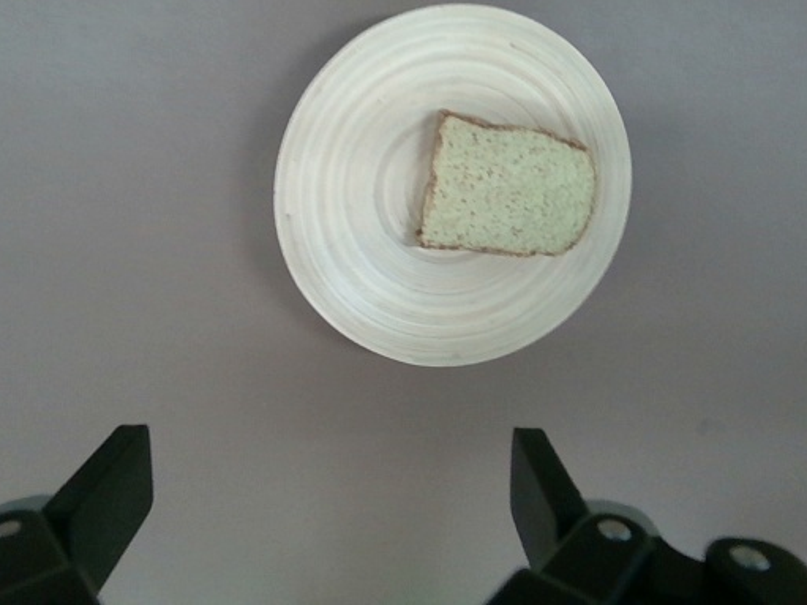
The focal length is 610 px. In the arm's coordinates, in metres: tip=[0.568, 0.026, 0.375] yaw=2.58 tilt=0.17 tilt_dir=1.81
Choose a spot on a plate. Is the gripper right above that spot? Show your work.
Plate: at (349, 195)
Where the gripper would land: (303, 223)
Error right in the picture ≈ 0.040 m
Error up in the picture ≈ 0.019 m
Picture right, in the arm's axes = (cos(yaw), sin(yaw)) = (cos(2.58), sin(2.58)) = (-0.846, 0.533)
Picture up, in the arm's axes = (-sin(yaw), cos(yaw)) = (-0.533, -0.846)
Move = error right × picture right + error up × picture up = 0.040 × (-0.846, 0.533) + 0.019 × (-0.533, -0.846) = (-0.044, 0.005) m
New position = tip + move = (0.568, 0.026) + (-0.044, 0.005) = (0.524, 0.031) m
Distance to move = √((-0.044)² + 0.005²) = 0.044 m
Lined up (within 0.02 m)? 0.044 ≥ 0.02, so no
